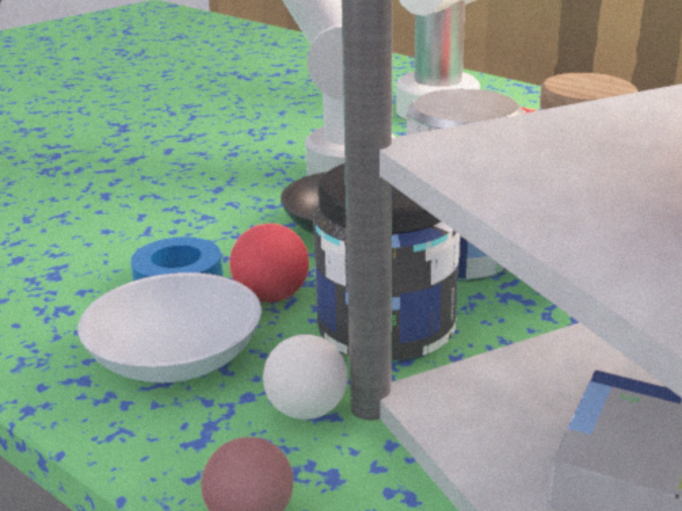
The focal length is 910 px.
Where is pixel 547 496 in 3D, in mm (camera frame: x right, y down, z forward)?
(91, 107, 398)

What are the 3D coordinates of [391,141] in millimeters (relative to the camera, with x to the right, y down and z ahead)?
(22, -51, 407)

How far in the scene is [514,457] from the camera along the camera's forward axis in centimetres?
42.2

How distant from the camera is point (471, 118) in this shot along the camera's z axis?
549mm

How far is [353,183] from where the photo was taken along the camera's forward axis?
1.349 feet

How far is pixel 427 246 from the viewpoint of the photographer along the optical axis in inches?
18.86

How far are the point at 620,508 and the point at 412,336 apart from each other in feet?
0.531

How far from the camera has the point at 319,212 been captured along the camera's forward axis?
1.659ft

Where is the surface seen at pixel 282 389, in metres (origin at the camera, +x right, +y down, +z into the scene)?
(-0.028, 0.066, 0.451)

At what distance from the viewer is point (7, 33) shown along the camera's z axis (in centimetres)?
118.7

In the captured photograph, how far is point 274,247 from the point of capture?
1.806 feet

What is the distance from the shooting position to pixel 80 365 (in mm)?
522

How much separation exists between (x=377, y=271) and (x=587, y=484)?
0.442 ft

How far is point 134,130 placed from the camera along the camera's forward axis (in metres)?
0.862
